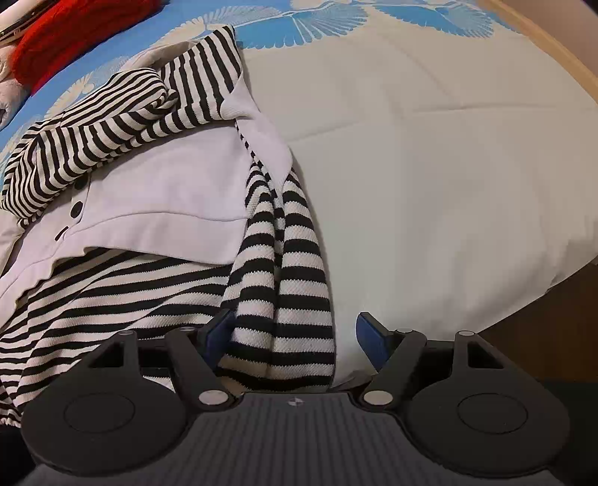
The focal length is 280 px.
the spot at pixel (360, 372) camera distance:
156 mm
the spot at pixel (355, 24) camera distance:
324 mm
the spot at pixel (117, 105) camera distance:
244 mm
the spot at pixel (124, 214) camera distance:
178 mm
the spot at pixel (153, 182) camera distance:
211 mm
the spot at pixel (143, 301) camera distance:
176 mm
